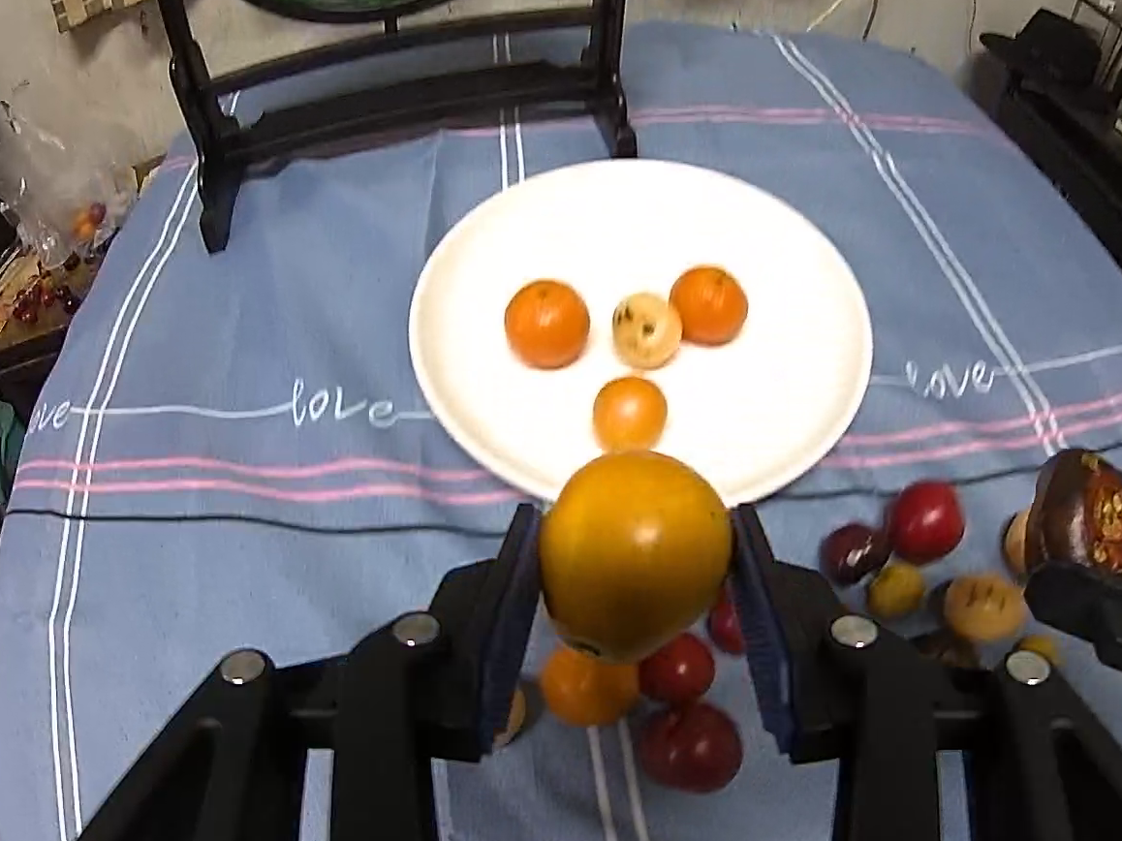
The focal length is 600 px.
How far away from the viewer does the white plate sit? 14.1 inches.
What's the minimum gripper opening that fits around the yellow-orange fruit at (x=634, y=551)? 1.5 inches.
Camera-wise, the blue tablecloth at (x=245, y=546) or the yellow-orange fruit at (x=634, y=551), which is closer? The yellow-orange fruit.
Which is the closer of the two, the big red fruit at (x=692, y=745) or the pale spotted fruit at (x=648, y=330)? The big red fruit.
